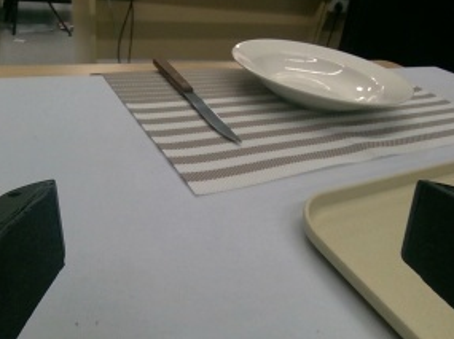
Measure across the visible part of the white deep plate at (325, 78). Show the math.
Actual size ≈ 19.8 cm
Edge pixels: (234, 59), (409, 98)
Size in pixels = √((409 - 234)² + (98 - 59)²) = 179 px
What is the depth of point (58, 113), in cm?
30.5
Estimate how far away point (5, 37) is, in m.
2.63
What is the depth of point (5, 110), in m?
0.30
